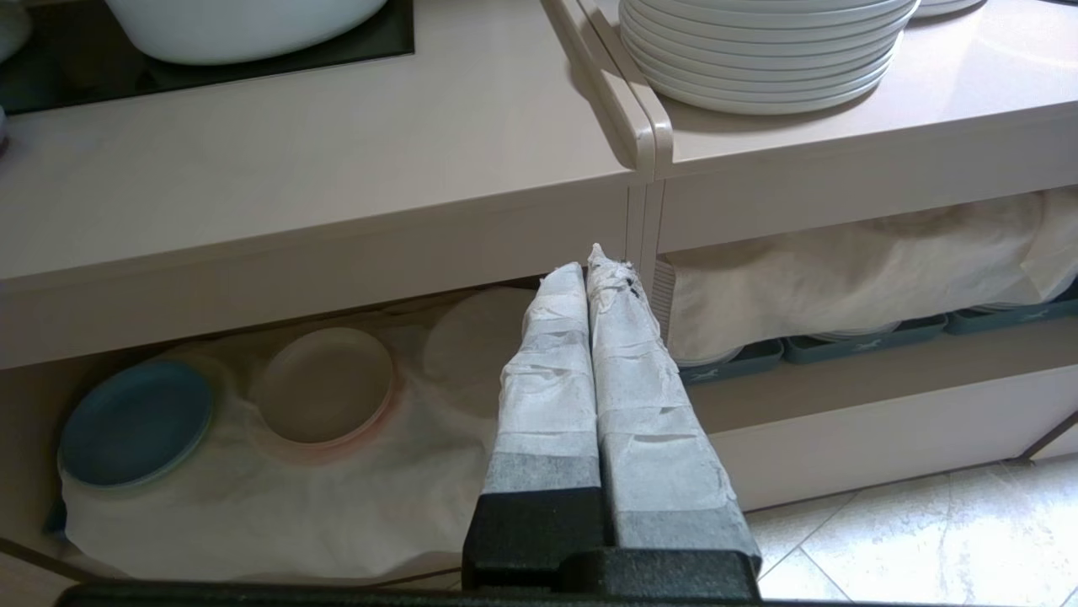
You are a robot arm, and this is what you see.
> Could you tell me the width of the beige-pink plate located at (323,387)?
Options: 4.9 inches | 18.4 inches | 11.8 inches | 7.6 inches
7.6 inches
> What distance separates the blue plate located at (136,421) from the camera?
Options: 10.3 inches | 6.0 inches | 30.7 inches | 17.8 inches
30.7 inches
